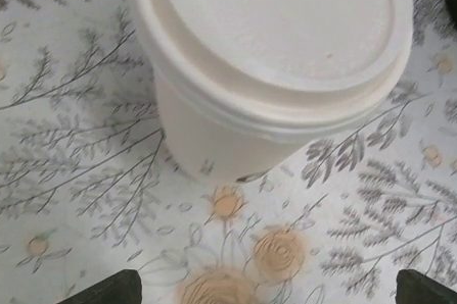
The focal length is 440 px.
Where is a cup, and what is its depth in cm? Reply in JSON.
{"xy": [278, 44], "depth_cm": 12.0}
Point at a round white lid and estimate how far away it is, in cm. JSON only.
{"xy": [305, 27], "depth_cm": 12.4}
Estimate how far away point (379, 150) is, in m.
0.26
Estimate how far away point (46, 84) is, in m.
0.22
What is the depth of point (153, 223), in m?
0.22
